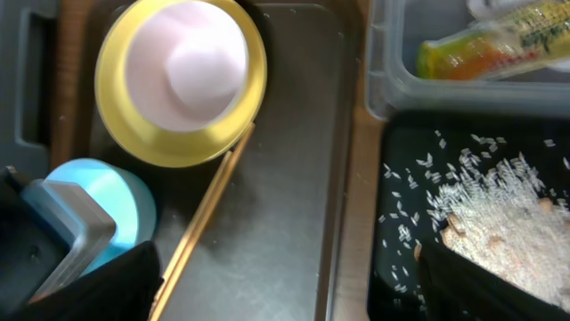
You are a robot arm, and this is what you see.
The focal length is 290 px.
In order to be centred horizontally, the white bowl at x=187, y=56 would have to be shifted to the right.
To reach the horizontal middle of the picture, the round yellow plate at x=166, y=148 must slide right.
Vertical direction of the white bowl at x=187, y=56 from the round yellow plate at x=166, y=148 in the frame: up
